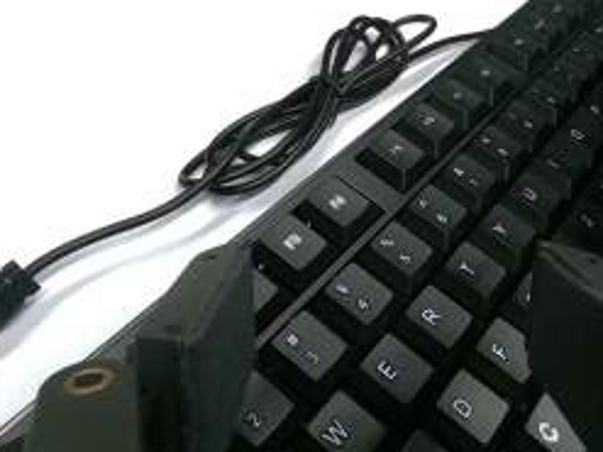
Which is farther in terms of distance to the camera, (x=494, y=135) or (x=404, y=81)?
(x=404, y=81)

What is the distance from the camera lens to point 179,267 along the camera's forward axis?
0.161 metres

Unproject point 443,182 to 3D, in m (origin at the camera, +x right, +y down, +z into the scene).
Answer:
(0.044, -0.014, 0.162)

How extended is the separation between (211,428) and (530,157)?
0.481 feet

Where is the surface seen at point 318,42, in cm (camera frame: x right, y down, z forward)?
(0.8, -7.9, 23.3)

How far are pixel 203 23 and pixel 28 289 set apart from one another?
0.140 m

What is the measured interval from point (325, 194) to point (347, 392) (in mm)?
56

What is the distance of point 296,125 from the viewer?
0.184m

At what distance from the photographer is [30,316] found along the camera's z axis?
148 millimetres

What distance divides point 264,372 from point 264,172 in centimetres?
7.7

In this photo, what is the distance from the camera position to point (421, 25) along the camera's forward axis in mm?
246

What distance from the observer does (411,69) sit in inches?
8.84

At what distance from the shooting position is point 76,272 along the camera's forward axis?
15.7cm

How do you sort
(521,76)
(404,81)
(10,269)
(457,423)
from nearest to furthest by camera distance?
(457,423), (10,269), (521,76), (404,81)

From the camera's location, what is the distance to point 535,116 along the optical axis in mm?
182

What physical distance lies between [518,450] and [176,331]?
0.092 m

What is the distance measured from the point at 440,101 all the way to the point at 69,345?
0.138 metres

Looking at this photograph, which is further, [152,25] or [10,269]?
[152,25]

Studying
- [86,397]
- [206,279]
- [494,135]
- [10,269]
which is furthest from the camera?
[494,135]

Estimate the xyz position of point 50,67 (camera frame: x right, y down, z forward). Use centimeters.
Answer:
(-9.3, -5.9, 20.8)

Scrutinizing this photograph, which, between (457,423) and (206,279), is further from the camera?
(457,423)

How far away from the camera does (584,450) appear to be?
0.116 metres

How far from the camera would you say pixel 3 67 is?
206 mm
